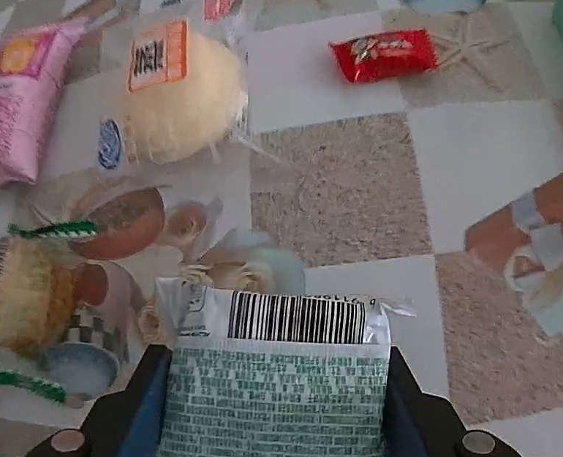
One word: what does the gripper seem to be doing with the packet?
Grasping
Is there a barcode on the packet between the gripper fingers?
Yes, along its top edge.
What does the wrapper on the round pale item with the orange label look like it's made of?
It looks like clear plastic film.
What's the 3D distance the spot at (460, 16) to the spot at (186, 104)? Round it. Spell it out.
Fourteen centimetres
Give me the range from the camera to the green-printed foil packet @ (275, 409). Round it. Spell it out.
Ten centimetres
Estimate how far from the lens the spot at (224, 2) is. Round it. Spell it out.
Seventeen centimetres
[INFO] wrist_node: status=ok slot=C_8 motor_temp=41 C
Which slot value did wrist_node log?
C_8
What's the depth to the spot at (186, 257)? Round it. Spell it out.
Eighteen centimetres
